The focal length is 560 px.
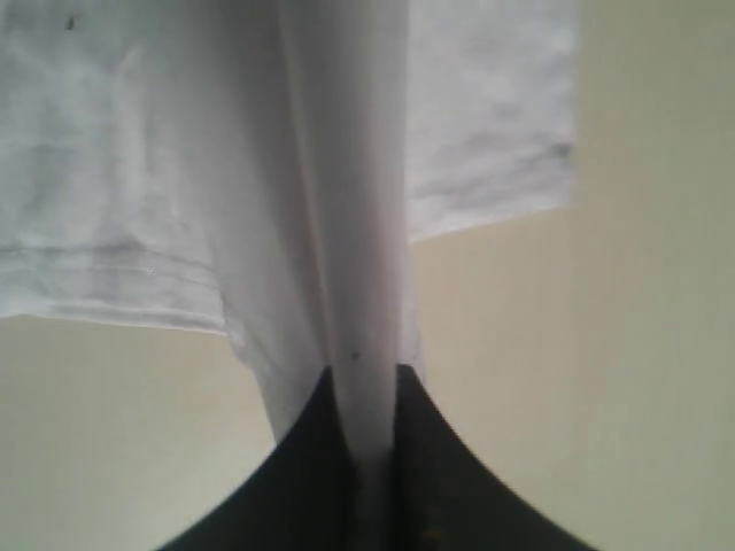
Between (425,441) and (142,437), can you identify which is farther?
(142,437)

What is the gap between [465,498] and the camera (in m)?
0.071

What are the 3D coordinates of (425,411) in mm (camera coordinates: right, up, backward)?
(10, -27, -97)

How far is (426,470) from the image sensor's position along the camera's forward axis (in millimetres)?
79

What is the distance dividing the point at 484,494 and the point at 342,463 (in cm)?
2.1

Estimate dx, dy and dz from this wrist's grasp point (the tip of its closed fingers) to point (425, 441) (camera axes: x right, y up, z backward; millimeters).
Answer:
(10, 3, 34)

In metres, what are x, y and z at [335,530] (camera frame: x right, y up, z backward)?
(-0.003, -0.031, -0.064)

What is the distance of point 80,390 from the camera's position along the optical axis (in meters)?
0.219

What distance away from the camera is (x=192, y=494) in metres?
0.244

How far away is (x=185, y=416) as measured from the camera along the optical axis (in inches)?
9.18

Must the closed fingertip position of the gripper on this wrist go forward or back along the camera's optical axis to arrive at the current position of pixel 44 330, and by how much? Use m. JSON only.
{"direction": "forward", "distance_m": 0.088}

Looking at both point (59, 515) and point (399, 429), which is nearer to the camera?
point (399, 429)

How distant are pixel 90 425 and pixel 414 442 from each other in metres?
0.184

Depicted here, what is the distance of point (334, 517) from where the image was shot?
7.0 cm

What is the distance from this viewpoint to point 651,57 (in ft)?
0.781

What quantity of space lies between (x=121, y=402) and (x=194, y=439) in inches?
1.32

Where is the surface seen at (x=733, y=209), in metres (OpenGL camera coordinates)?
(0.176, 0.021, -0.274)

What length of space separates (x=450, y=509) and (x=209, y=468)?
200 millimetres

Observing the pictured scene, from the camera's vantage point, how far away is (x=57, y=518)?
0.766 ft

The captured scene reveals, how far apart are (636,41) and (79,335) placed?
0.248 meters

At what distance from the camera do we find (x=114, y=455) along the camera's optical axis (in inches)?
9.09

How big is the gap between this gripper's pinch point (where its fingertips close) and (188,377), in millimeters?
129

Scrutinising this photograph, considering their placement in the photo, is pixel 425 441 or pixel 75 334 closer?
pixel 425 441

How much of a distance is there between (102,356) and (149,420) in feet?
0.111
